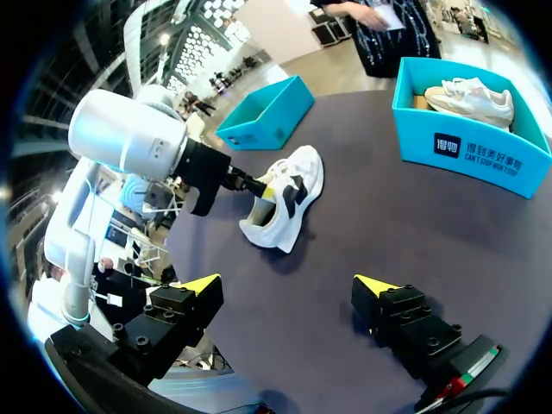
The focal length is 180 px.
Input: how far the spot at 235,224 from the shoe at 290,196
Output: About 26.2 cm
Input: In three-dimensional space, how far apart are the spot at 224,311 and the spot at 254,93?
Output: About 94.6 cm
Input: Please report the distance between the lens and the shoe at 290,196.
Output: About 38.6 cm
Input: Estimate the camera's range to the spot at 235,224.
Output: About 56.6 cm
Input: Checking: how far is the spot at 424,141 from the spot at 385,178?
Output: About 12.5 cm
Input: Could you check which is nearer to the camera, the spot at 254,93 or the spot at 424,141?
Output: The spot at 424,141
